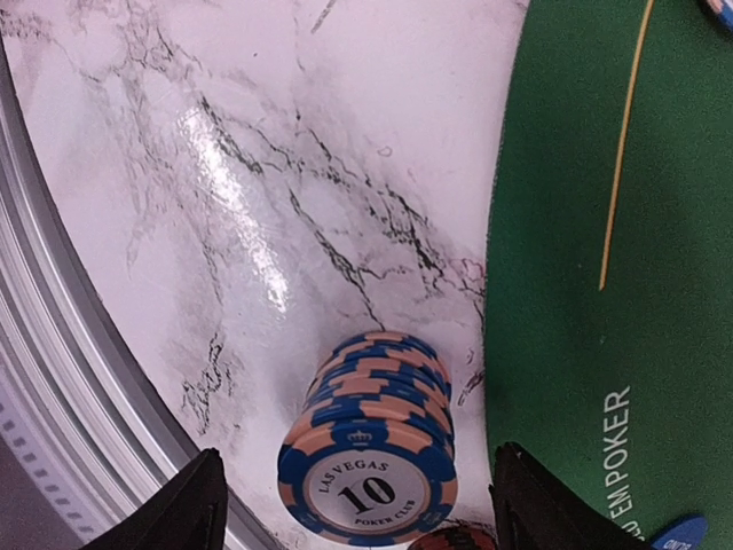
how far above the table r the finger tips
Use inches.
1.1 inches

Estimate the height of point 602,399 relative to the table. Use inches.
0.0 inches

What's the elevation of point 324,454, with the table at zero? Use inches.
1.8 inches

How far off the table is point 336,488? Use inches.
1.7 inches

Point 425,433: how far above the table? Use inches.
1.7 inches

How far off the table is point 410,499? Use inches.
1.7 inches

